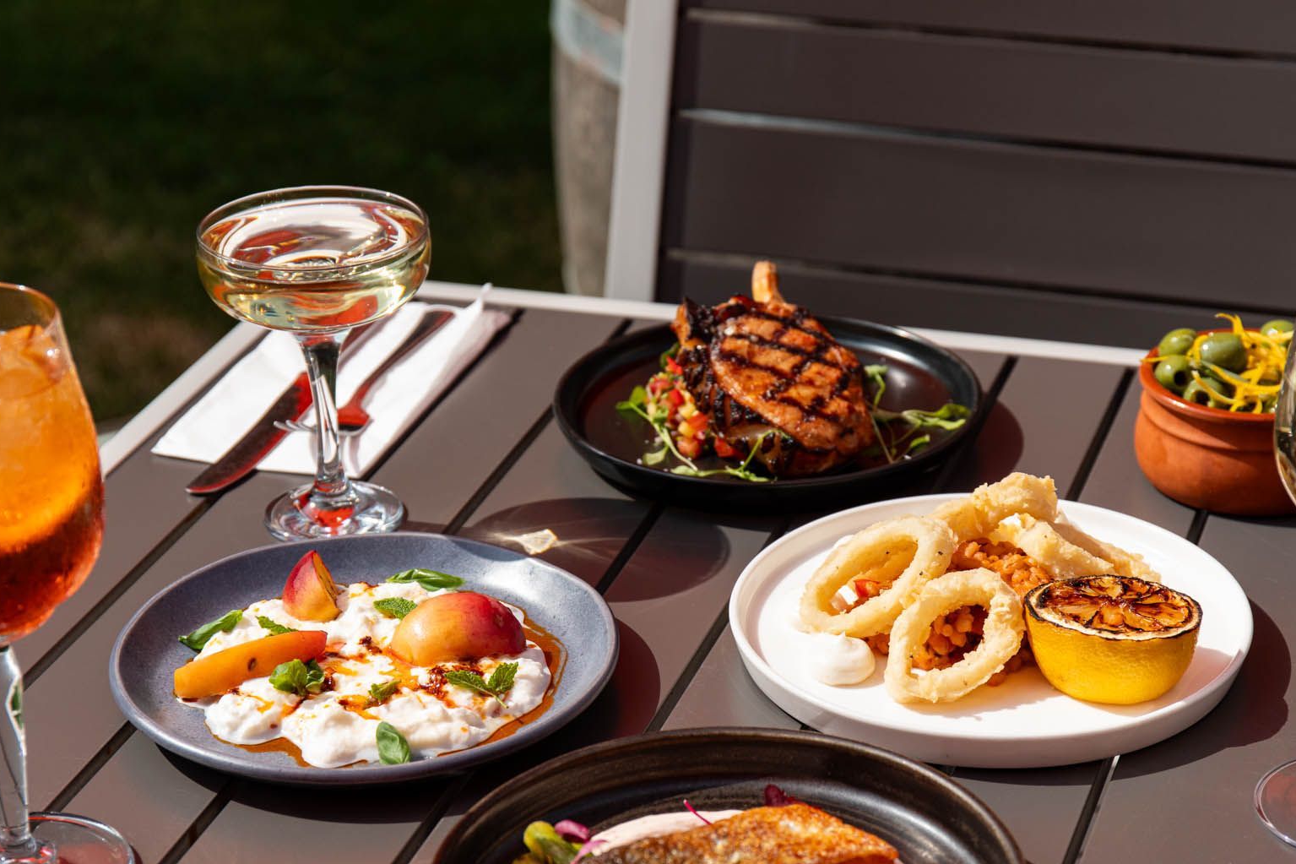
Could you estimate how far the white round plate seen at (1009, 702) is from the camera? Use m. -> The white round plate seen at (1009, 702) sits about 1.12 m away.
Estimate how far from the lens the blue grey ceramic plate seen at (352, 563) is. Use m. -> Roughly 1.22 m.
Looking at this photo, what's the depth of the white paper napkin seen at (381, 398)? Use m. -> About 1.42 m from the camera.
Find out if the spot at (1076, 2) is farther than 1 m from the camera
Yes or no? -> yes
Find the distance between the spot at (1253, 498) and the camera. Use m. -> Roughly 1.27 m.
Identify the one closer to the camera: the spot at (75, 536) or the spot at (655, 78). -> The spot at (75, 536) is in front.
